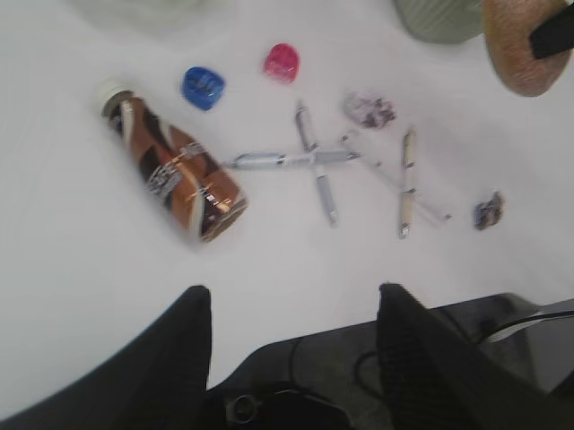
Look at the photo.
Point [405, 279] is at a depth of 0.477 metres.
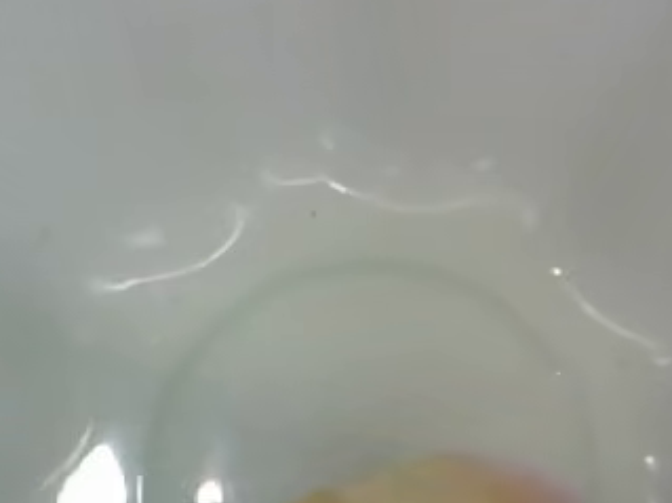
Point [426, 392] is at a depth of 0.208 metres.
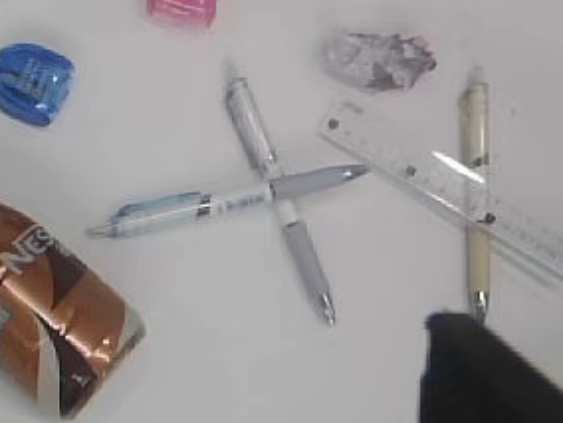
Point [421, 112] is at a depth of 0.568 metres.
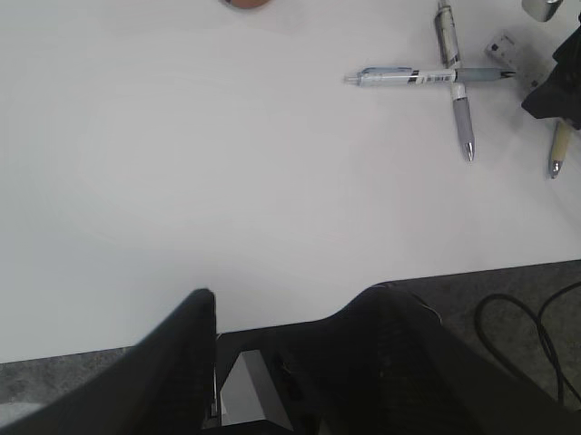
Point [184, 79] is at a depth of 0.345 metres.
